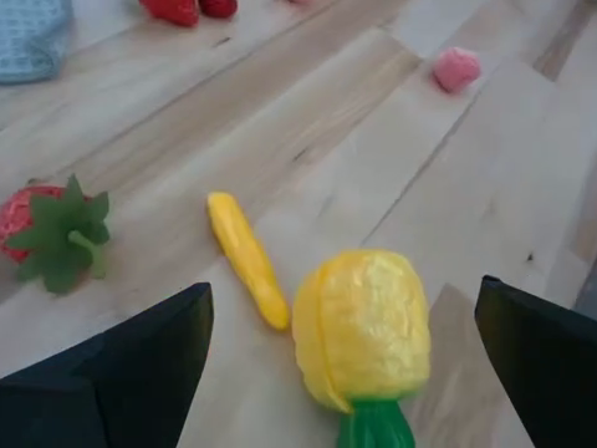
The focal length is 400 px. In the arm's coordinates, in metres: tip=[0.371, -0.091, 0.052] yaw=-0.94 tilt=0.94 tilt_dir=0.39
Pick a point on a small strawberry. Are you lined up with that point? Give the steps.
Small strawberry: pixel (50, 230)
Going straight down, the gripper lands at: (307, 330)
Gap right in the image ≈ -0.087 m
Gap up in the image ≈ 0.027 m
Image right, in the arm's axes = (cos(yaw), sin(yaw)) = (cos(-0.94), sin(-0.94)) = (0.590, -0.808)
Image up, in the arm's axes = (-sin(yaw), cos(yaw)) = (0.808, 0.590)
Move = gap right × image right + gap up × image up = -0.087 × (0.590, -0.808) + 0.027 × (0.808, 0.590) = (-0.030, 0.086) m
Target = tip + move = (0.371, -0.091) + (-0.030, 0.086) = (0.341, -0.005) m
Distance to move = √((-0.030)² + 0.086²) = 0.091 m
Lined up (within 0.02 m)? 0.091 ≥ 0.02, so no
